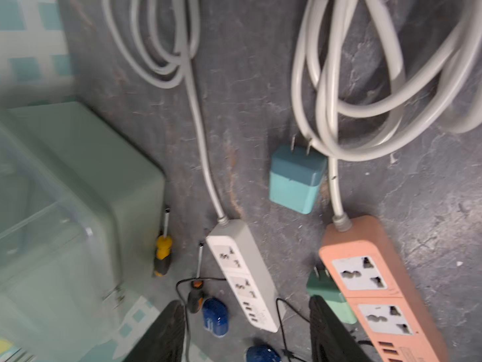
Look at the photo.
The physical width of the white power strip near (231, 240) comes out to 2.2 inches.
The physical width of the teal adapter near (297, 170) comes out to 1.7 inches.
The span of the white power strip near (231, 240) along its longest direction is 6.4 inches.
